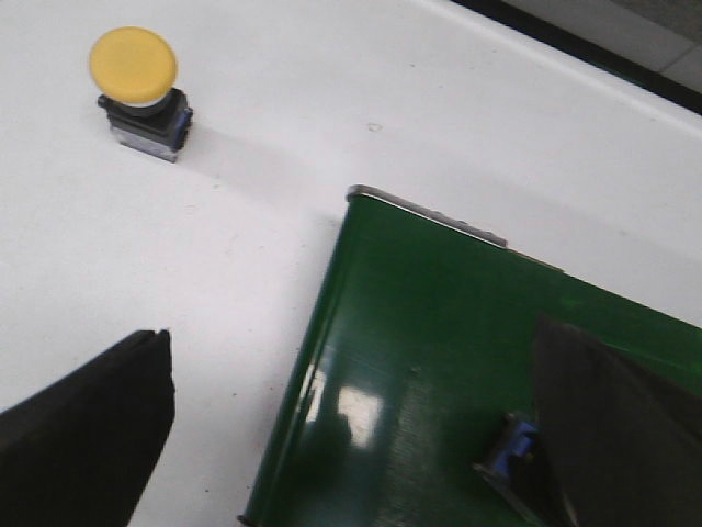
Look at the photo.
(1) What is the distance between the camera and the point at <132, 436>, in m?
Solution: 0.086 m
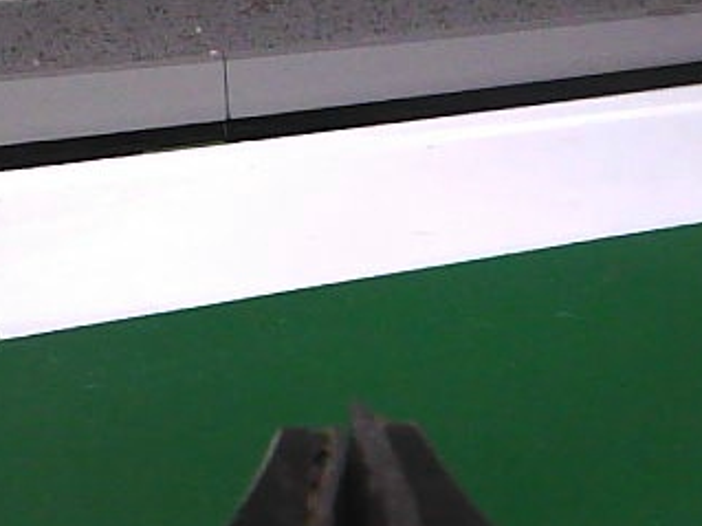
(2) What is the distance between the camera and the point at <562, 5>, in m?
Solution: 0.556 m
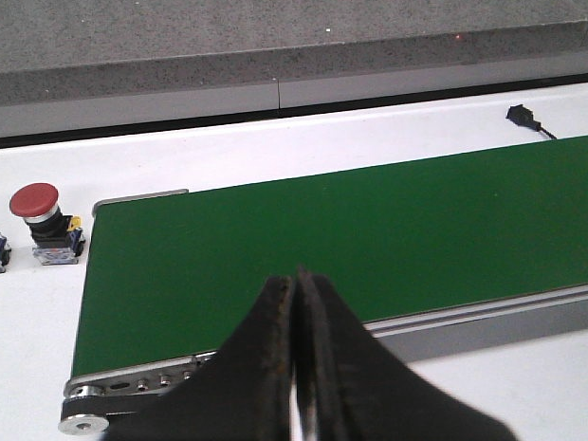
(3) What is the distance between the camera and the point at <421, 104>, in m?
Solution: 0.600 m
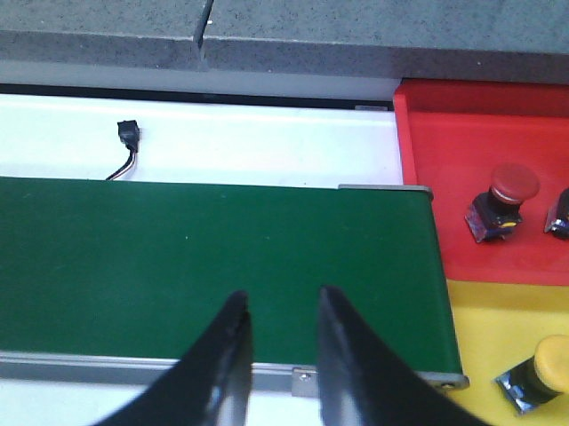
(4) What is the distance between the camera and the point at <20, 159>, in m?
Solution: 0.481 m
